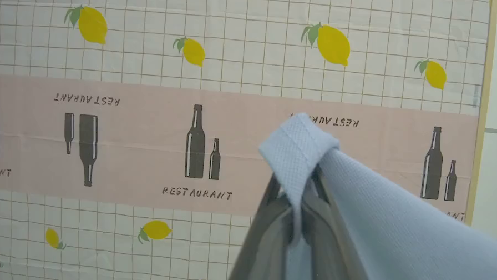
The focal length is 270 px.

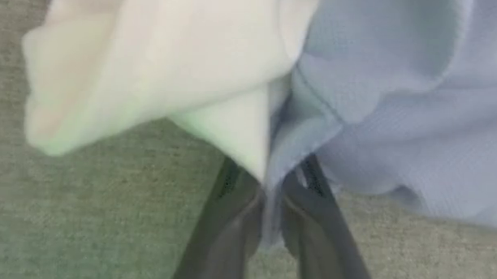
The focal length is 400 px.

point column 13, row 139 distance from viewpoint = 90 mm
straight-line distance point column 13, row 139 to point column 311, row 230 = 69 mm
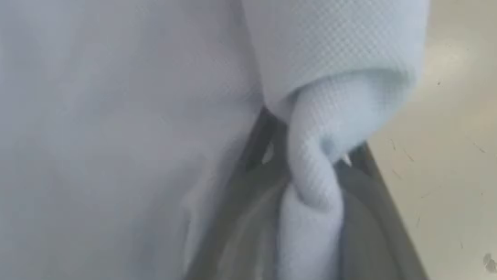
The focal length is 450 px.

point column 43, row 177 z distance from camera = 148 mm
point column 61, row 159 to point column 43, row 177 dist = 8 mm
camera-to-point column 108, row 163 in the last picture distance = 142 mm
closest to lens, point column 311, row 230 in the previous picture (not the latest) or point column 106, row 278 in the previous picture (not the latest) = point column 311, row 230 in the previous picture (not the latest)
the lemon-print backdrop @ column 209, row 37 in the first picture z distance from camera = 661 mm
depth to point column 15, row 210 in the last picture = 148 mm
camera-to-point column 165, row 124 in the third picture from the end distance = 692 mm
